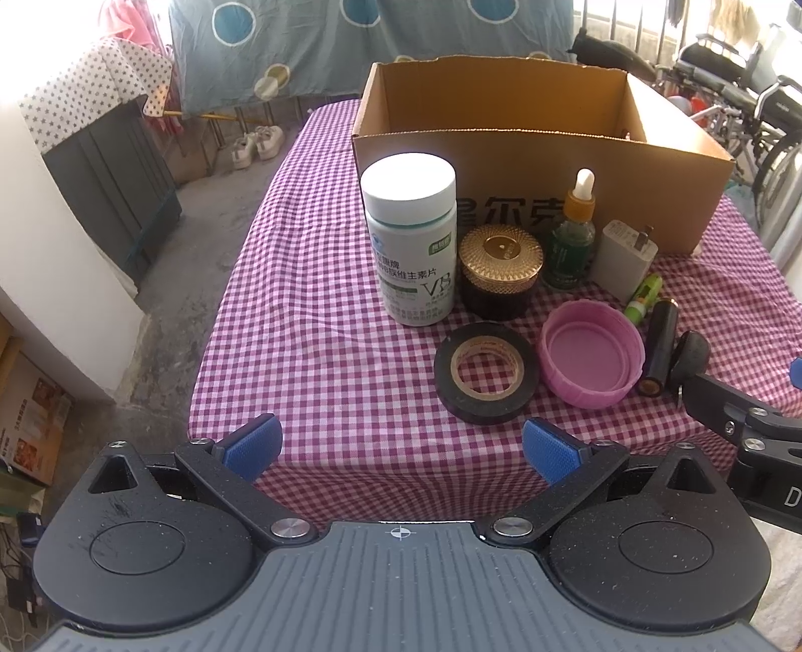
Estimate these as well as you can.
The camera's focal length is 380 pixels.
[request] Point to the ribbed gold metal lid. Not visible? Then just say 'N/A'.
[reply] (502, 271)
[request] Where in the image can you see a white cube charger? Not visible? Then just say 'N/A'.
[reply] (624, 259)
[request] At which pixel can you see a black tape roll, and how far away, in cm? Not visible? Then just say 'N/A'.
[reply] (486, 372), 22 cm
